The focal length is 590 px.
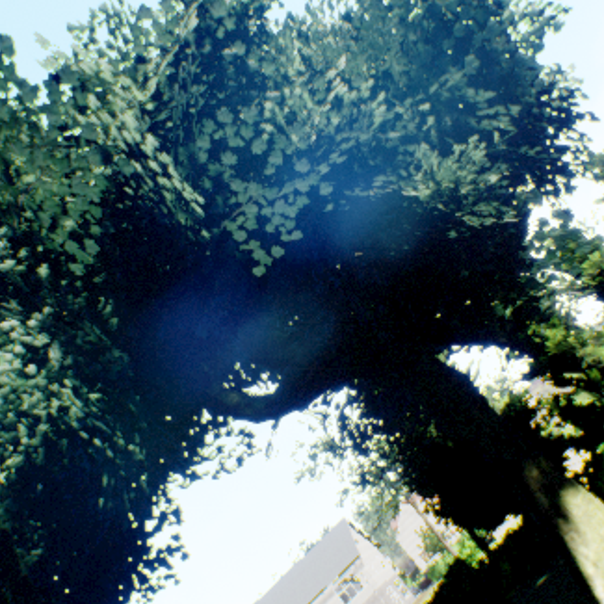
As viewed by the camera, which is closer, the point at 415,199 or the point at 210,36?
the point at 210,36

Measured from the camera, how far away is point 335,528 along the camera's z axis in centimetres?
6978

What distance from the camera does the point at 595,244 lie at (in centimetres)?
3578

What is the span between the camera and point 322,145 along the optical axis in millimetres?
12590

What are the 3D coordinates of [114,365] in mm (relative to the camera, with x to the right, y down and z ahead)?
(-5261, 1715, 16808)

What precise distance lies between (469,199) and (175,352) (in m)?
10.1

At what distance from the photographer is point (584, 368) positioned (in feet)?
111

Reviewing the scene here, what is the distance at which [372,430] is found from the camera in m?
47.1

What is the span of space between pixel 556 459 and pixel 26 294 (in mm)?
33632

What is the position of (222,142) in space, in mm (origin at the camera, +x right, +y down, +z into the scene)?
(-1721, -3478, 12650)

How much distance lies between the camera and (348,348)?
15128mm

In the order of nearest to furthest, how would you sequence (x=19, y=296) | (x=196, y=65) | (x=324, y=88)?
1. (x=324, y=88)
2. (x=196, y=65)
3. (x=19, y=296)

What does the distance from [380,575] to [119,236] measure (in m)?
61.6

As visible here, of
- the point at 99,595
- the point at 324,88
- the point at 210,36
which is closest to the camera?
the point at 210,36

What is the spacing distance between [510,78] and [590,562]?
47.4ft

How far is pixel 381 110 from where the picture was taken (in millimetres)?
12799

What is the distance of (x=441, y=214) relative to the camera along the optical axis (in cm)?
1393

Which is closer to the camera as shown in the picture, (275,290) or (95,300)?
(95,300)

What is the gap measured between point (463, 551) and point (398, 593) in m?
14.5

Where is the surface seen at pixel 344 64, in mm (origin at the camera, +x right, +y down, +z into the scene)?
(929, -5207, 12674)

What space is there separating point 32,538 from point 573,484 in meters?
22.4

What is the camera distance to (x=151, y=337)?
61.0 feet
